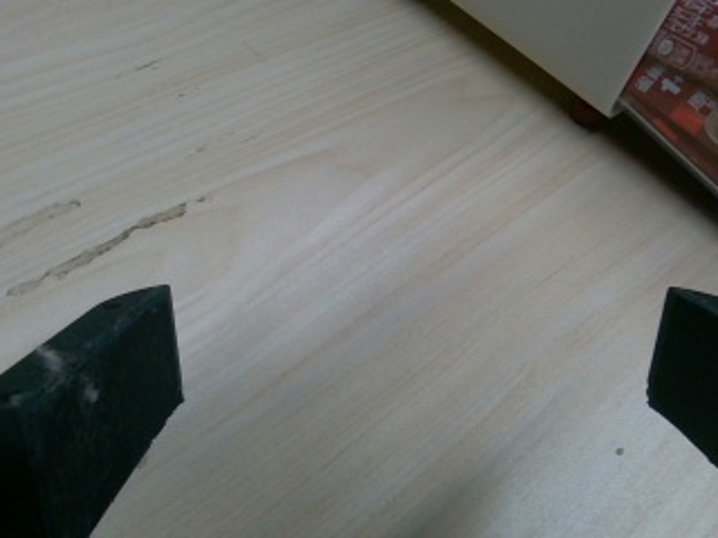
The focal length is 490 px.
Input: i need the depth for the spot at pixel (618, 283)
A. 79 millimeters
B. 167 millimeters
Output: B
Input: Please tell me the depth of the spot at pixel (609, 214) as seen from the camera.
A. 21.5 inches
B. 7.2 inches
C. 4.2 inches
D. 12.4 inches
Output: B
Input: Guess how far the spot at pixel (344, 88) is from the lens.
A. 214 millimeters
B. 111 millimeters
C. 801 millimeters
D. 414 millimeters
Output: A
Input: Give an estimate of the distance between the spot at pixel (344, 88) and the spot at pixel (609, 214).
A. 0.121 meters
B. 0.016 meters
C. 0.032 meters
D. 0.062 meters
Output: A
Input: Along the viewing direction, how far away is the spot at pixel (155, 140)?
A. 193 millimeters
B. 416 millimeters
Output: A
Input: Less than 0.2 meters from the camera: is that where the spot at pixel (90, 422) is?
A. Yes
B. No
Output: A
